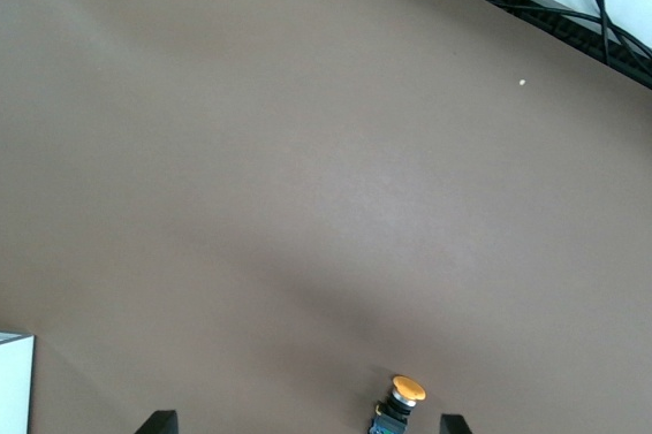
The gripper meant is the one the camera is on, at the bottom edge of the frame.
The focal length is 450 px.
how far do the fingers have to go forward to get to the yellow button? 31.1 centimetres.
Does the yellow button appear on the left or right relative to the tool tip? Right.
